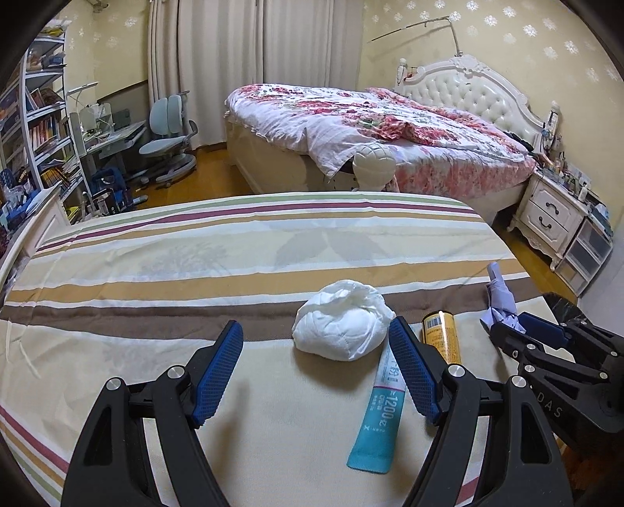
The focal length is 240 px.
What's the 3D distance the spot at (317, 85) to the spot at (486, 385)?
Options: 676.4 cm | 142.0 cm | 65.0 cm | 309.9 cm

309.9 cm

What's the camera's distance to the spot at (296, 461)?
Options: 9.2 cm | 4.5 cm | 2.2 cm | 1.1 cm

9.2 cm

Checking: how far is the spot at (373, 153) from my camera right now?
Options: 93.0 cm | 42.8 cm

42.8 cm

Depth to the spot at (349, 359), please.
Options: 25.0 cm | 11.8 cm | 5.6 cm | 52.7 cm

11.8 cm

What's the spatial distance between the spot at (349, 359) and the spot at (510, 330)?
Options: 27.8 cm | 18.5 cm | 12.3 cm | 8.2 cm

12.3 cm

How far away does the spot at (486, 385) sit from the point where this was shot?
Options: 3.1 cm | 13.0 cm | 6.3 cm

6.3 cm

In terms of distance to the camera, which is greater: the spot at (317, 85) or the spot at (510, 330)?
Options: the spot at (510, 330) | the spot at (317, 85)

the spot at (317, 85)

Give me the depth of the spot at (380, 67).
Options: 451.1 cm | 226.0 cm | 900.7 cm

226.0 cm

